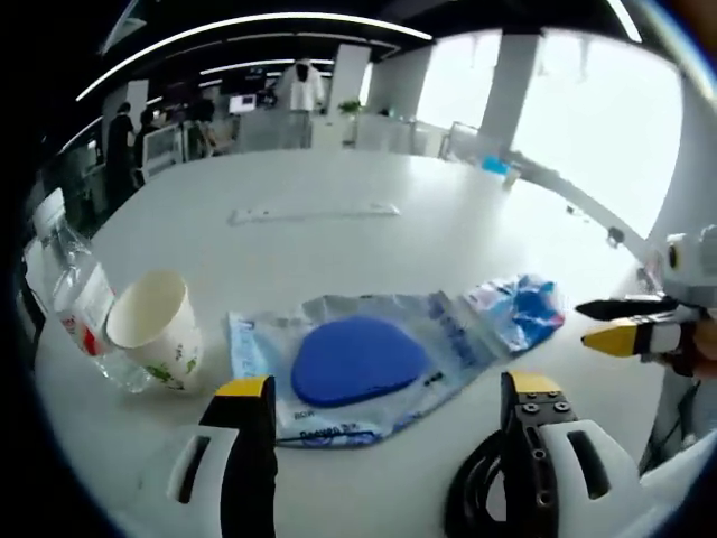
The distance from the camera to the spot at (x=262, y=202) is 390 mm.
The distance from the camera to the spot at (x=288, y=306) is 222 mm.
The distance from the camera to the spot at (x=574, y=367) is 204 mm.
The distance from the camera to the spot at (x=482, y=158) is 1573 mm.
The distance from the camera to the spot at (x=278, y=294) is 231 mm.
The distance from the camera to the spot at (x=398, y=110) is 4087 mm.
